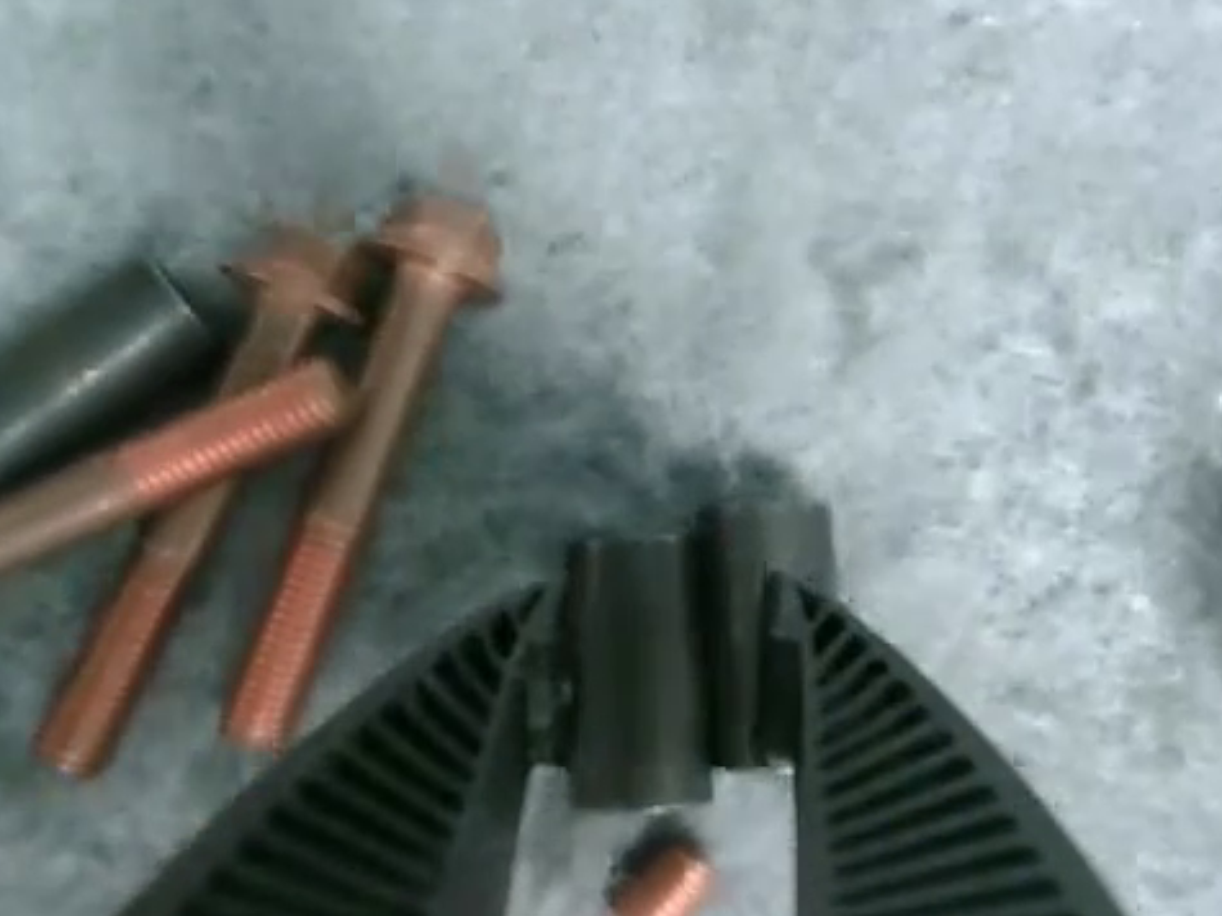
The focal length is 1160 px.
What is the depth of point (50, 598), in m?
0.146
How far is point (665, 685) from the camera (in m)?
0.132
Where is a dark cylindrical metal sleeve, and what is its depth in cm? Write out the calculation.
Pixel: (68, 382)
Endpoints: (27, 324), (108, 431)
Size in pixels = sqrt((108 - 27)^2 + (431 - 324)^2) = 134 px
Actual size ≈ 1.6 cm
Depth = focal length * actual size / size in pixels = 1160 * 1.6 / 134 = 13.9 cm
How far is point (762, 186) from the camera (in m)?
0.171
